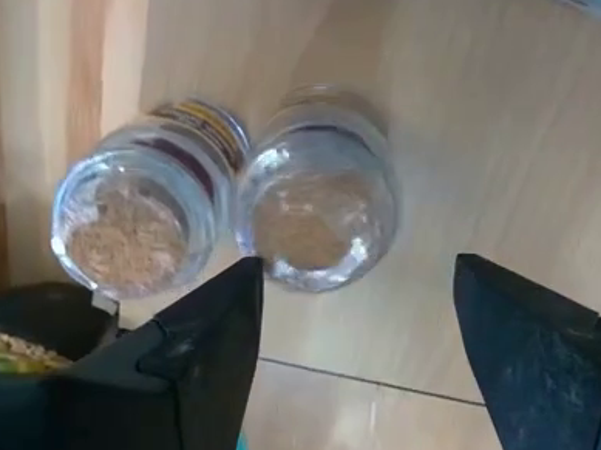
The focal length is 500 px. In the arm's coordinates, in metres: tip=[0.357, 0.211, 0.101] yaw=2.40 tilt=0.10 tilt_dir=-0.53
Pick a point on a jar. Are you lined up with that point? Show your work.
Jar: pixel (144, 195)
Going straight down, the gripper lands at: (363, 261)
Offset right in the picture ~ -0.048 m
Offset up in the picture ~ 0.017 m
Picture right, in the arm's axes = (cos(yaw), sin(yaw)) = (cos(2.40), sin(2.40)) = (-0.737, 0.675)
Picture up, in the arm's axes = (-sin(yaw), cos(yaw)) = (-0.675, -0.737)
Move = offset right * picture right + offset up * picture up = -0.048 * (-0.737, 0.675) + 0.017 * (-0.675, -0.737) = (0.024, -0.045) m
Target = tip + move = (0.357, 0.211) + (0.024, -0.045) = (0.381, 0.166) m
Length of the move = sqrt(0.024**2 + (-0.045)**2) = 0.051 m
Lined up (within 0.02 m)? 0.051 >= 0.02, so no
